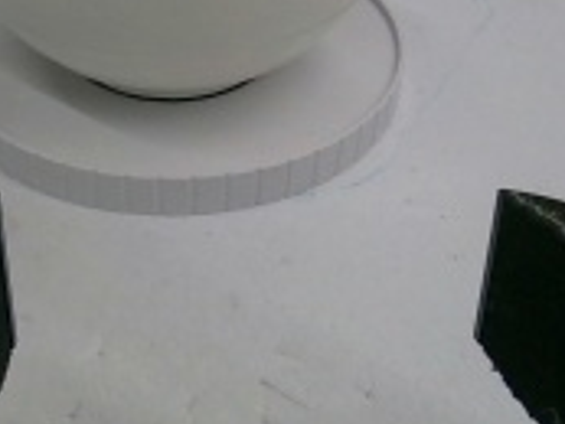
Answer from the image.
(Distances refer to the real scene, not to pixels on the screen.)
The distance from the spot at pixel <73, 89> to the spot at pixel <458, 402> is 0.16 m.
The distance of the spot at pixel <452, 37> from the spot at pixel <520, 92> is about 0.04 m.
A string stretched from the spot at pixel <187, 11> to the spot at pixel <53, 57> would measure 0.05 m.
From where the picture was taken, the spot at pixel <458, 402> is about 0.18 m away.
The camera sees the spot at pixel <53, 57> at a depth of 0.21 m.
